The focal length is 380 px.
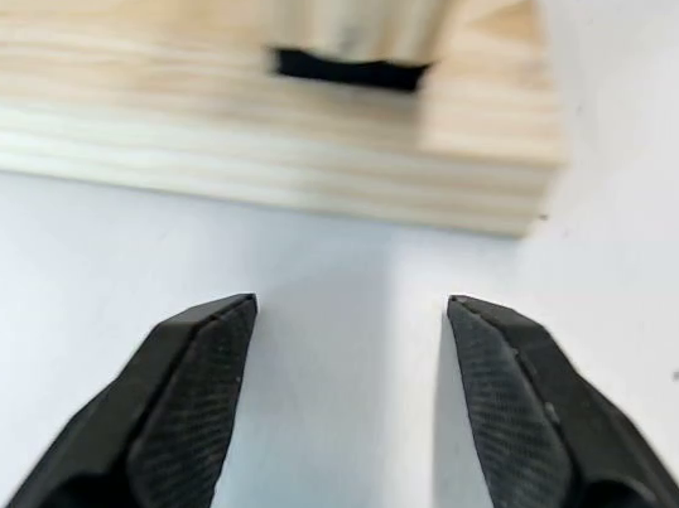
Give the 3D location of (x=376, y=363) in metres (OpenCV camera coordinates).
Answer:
(0.009, 0.028, 0.095)

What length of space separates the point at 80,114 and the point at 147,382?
78 mm

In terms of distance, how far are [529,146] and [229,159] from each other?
76 mm

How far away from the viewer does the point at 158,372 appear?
0.061 metres

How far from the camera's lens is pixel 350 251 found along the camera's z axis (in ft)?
0.359

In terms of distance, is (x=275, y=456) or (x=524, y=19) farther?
(x=524, y=19)

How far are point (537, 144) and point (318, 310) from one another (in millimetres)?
68

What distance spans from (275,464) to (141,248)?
0.226ft

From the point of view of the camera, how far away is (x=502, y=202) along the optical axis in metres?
0.102

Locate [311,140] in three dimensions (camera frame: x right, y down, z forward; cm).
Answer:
(-0.7, -2.8, 9.5)

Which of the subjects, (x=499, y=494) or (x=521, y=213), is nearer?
(x=499, y=494)

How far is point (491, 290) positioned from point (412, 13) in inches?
2.70

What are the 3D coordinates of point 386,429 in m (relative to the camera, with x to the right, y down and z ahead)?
(0.011, 0.041, 0.088)

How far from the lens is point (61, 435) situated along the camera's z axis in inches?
2.21

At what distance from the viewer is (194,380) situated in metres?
0.066

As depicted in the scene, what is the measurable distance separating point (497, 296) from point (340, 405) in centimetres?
5.1

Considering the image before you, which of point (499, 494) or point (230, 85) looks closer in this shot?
point (499, 494)

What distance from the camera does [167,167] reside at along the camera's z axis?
0.361 ft

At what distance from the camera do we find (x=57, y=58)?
0.107 m

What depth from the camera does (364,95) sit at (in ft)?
0.325

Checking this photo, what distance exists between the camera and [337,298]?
0.103 metres
